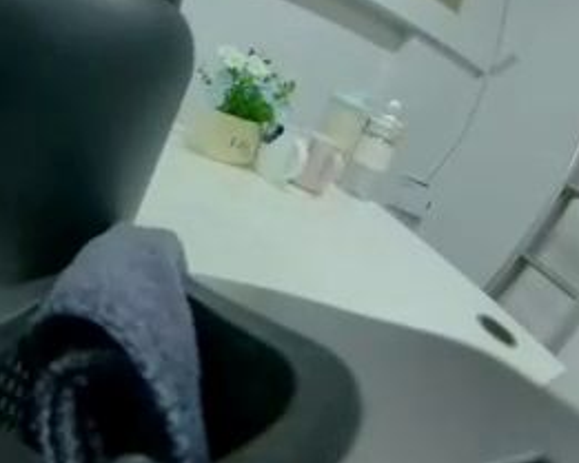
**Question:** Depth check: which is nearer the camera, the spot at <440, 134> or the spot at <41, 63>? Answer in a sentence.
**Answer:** It's the spot at <41, 63>.

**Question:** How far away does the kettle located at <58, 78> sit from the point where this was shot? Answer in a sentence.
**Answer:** I'd estimate 9.3 cm.

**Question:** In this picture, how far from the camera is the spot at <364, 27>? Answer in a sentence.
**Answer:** That's 174.7 cm.

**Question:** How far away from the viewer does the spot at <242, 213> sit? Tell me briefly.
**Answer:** Somewhere near 42.4 cm.

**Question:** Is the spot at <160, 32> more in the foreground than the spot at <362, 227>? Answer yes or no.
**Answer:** yes

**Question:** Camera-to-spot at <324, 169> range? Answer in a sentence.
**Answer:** I'd estimate 60.6 cm.

